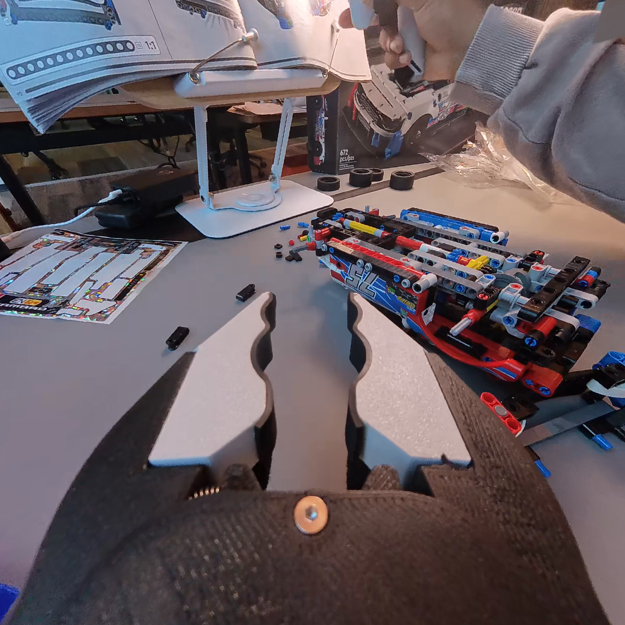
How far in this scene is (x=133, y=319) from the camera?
0.26 meters

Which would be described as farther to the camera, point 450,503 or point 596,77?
point 596,77

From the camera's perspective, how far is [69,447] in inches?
6.79

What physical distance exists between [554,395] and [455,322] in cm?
7.7

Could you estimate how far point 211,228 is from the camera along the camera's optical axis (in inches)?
15.82

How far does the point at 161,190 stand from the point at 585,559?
0.55 meters

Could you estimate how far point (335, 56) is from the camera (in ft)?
1.38

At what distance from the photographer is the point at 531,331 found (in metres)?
0.16

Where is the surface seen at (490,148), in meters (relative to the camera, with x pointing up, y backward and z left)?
(0.305, -0.541, -0.334)

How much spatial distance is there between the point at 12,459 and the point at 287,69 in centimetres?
45.2

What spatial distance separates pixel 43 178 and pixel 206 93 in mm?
3807

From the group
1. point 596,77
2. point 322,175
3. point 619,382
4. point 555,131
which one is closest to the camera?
point 619,382

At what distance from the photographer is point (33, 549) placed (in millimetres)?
134

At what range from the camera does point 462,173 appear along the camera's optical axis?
0.55 m

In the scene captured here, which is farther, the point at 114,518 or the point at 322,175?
the point at 322,175

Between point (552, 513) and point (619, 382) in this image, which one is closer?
point (552, 513)

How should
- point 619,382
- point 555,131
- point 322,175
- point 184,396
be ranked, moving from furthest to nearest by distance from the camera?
point 322,175
point 555,131
point 619,382
point 184,396

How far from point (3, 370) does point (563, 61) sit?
1.840ft

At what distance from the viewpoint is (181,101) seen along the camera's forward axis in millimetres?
306

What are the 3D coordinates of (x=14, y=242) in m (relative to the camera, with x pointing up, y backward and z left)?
(0.089, -0.370, 0.386)

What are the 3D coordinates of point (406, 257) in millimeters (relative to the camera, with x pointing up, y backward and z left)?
(40, -210, -70)

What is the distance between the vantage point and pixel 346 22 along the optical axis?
1.218 feet

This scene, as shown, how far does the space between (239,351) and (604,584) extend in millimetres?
193
